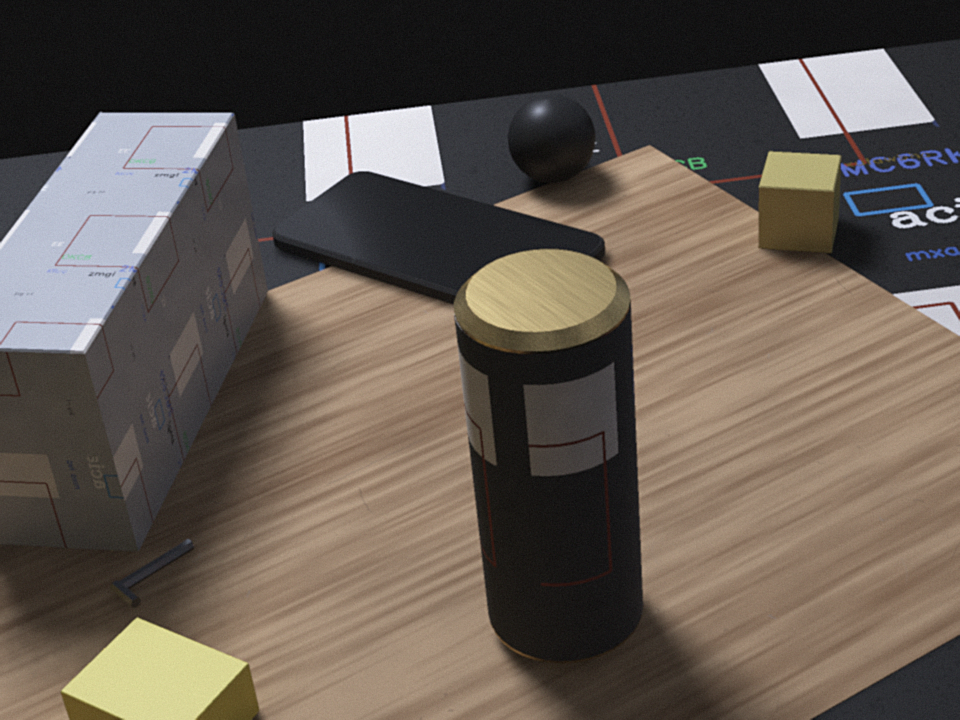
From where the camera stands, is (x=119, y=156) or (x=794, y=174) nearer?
(x=119, y=156)

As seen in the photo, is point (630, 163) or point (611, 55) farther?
point (611, 55)

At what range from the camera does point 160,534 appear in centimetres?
63.0

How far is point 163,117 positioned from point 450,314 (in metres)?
0.15

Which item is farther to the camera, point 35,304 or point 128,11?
point 128,11

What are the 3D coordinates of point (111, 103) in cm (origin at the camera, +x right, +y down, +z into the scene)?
(-23.8, -16.6, 108.3)

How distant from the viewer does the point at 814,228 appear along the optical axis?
74.4 cm

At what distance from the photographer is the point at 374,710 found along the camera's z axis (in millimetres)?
548

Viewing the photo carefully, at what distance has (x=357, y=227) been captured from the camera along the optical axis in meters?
0.79

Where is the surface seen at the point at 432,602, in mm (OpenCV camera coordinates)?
(-17, 85, 587)

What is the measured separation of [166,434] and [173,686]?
0.14 metres

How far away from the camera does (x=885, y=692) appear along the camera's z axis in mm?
536

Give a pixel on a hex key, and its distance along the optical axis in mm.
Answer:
(148,571), 609 mm

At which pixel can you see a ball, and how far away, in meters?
(551, 138), 0.794 meters

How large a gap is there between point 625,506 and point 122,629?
0.19 meters

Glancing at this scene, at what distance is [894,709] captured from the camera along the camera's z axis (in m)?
0.53

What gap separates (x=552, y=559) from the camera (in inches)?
20.72

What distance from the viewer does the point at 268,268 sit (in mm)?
782

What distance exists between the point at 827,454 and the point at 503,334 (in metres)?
0.20
